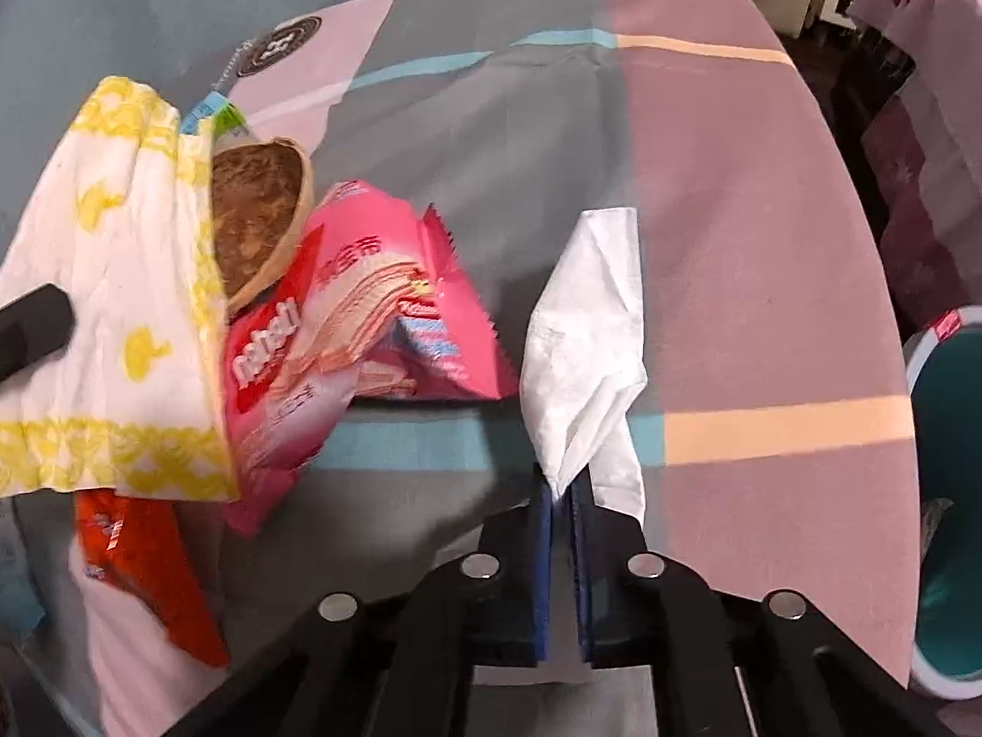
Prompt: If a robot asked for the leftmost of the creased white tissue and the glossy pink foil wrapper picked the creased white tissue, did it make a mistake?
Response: yes

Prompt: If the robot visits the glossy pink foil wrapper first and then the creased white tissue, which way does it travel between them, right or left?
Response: right

